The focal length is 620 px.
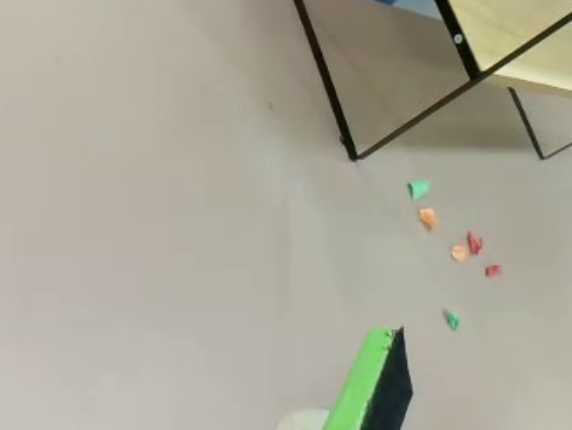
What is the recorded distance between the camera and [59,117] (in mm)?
487

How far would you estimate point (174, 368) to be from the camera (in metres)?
0.464

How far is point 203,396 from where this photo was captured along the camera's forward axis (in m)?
0.472

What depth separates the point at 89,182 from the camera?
482mm

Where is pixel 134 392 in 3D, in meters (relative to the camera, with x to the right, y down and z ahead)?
(-0.108, 0.126, 0.424)

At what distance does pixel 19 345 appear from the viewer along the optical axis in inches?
14.63

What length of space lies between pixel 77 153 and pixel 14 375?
196 millimetres

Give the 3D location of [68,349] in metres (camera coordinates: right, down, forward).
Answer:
(-0.147, 0.091, 0.400)

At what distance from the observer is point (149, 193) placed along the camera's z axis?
20.79 inches

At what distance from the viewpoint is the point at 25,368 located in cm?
36.6

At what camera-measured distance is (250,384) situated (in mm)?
514

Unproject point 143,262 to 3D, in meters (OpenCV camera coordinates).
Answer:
(-0.114, 0.038, 0.488)

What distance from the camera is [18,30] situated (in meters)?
0.480
